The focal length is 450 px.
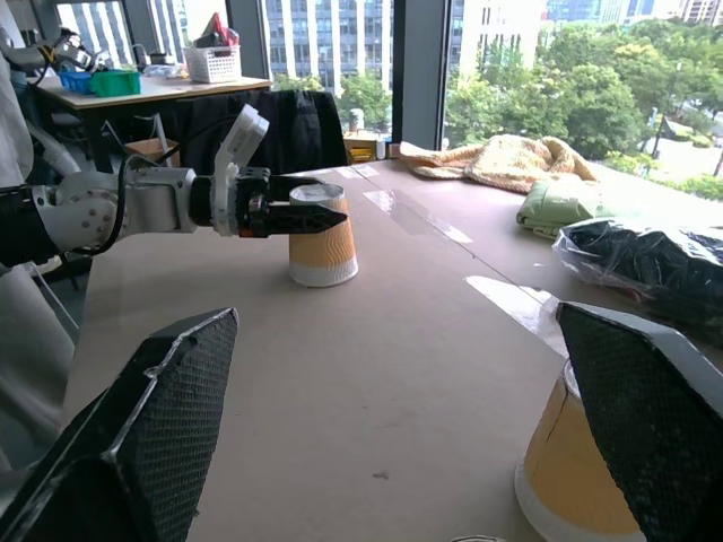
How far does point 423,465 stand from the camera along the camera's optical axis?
26.5 cm

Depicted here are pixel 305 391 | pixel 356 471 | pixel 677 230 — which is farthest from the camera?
pixel 677 230

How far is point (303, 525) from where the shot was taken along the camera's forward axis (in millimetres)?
235

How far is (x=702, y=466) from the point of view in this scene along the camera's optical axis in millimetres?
61

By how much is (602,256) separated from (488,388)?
177 millimetres

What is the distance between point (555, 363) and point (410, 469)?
0.497 feet

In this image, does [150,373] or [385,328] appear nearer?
[150,373]

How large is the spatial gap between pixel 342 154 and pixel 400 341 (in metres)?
0.895

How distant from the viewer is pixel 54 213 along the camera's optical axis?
0.365 metres

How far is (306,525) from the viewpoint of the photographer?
9.24 inches

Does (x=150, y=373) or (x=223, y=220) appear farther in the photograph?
(x=223, y=220)

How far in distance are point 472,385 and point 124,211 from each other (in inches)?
12.62

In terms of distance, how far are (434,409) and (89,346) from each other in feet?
0.938

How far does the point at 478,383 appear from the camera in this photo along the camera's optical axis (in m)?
0.324

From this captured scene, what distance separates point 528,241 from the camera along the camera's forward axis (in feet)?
1.703

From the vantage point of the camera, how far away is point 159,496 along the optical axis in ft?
0.211

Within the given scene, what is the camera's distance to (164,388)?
0.223 ft

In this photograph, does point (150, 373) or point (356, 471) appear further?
point (356, 471)

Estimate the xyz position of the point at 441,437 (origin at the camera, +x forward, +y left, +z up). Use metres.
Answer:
(0.282, -0.055, -0.105)

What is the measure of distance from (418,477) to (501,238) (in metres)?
0.341

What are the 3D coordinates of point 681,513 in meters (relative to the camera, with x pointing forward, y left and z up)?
(0.065, -0.048, -0.035)

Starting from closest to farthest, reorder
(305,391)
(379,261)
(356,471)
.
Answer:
(356,471) → (305,391) → (379,261)

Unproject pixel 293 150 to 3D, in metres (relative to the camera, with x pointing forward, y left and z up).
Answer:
(1.163, 0.161, 0.319)
